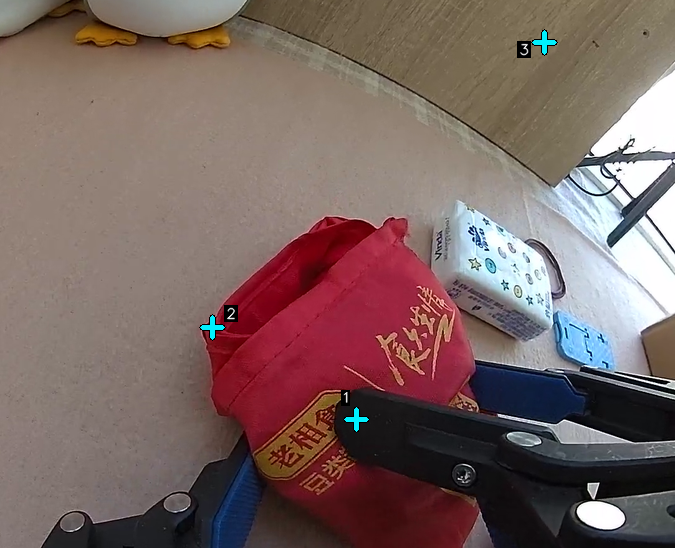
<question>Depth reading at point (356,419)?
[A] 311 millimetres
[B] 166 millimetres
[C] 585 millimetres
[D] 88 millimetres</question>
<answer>D</answer>
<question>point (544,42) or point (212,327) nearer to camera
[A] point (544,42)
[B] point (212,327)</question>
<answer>B</answer>
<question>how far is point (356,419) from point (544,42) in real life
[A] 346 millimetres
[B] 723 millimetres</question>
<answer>A</answer>
